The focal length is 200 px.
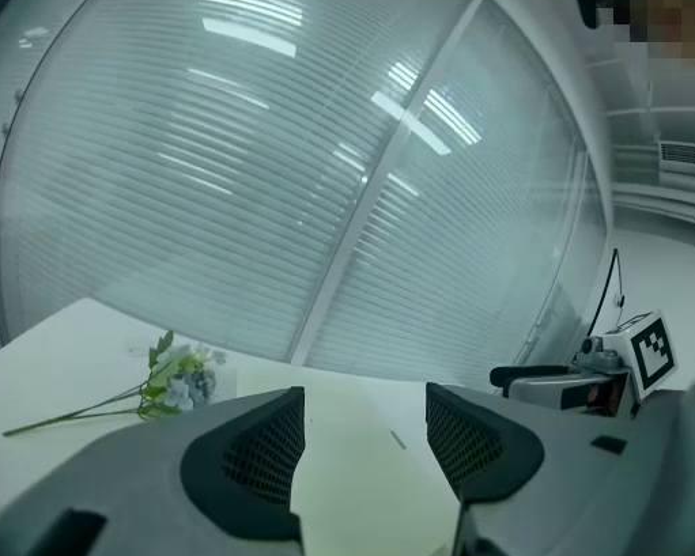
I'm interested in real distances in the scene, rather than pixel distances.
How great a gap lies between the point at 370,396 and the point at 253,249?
431 millimetres

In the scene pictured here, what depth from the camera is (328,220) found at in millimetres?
421

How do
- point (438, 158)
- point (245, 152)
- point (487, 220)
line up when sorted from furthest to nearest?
point (487, 220) > point (438, 158) > point (245, 152)

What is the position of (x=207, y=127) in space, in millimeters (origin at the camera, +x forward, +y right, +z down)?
(298, -265, -285)

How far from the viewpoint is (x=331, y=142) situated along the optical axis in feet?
1.240

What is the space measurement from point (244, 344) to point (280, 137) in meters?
0.443

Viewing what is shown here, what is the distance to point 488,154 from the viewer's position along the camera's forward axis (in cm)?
49.6

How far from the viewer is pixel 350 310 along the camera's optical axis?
1.646 feet

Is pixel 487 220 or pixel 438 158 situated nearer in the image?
pixel 438 158

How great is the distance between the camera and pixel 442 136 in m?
0.444

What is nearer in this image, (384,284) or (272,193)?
(272,193)

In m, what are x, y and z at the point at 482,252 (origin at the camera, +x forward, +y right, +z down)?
(0.576, 0.426, -0.086)

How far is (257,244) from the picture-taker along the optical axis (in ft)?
1.281

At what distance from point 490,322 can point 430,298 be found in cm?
34.8

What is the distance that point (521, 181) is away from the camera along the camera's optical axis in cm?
55.9

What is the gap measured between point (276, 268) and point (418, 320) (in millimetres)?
410

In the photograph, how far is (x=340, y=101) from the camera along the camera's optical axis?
1.171 feet

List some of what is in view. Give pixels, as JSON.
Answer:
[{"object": "folder", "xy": [365, 484]}]
